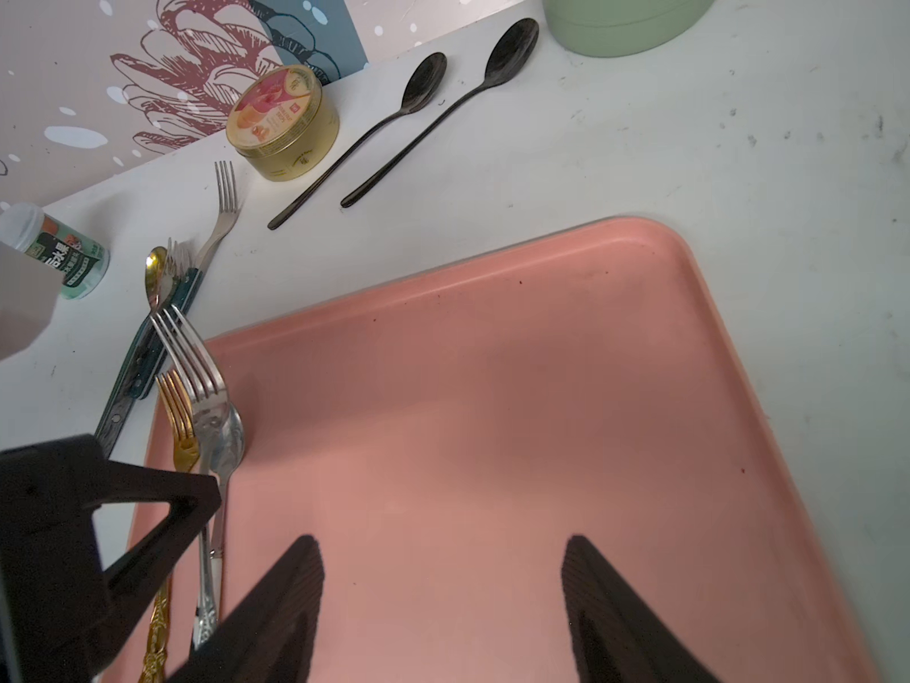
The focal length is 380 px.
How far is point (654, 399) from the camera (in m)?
0.20
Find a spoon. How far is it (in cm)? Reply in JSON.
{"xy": [513, 50], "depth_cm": 32.1}
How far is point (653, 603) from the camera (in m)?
0.17
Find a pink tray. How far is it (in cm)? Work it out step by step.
Location: (509, 402)
Endpoints: (232, 479), (776, 447)
Apparent size = sqrt((776 - 232)^2 + (479 - 447)^2) = 545 px
Physical size ≈ 31.2 cm
Depth = focal length * physical size / apparent size = 380 * 31.2 / 545 = 21.8 cm
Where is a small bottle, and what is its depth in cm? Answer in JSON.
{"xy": [24, 229], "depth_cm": 35.5}
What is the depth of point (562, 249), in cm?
24.9
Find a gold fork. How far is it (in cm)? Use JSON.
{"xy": [171, 392], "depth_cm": 28.6}
